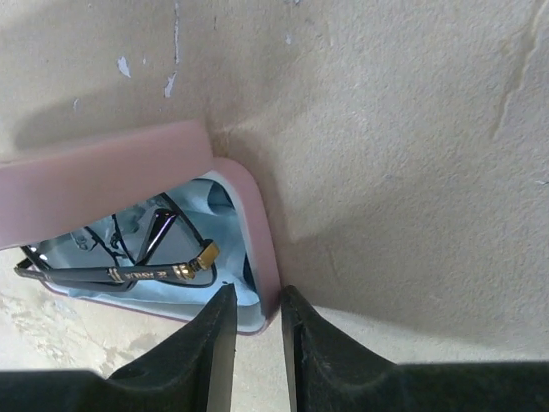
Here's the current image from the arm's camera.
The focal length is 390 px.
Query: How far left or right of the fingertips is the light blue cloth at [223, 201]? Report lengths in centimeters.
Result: Left by 1.1 centimeters.
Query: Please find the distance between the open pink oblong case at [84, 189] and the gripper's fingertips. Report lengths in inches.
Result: ~3.3 inches.
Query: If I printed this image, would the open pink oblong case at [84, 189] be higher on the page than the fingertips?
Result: Yes.
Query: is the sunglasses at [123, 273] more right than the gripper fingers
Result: No.
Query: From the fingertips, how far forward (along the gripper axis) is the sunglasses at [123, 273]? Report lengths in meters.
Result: ~0.008 meters.
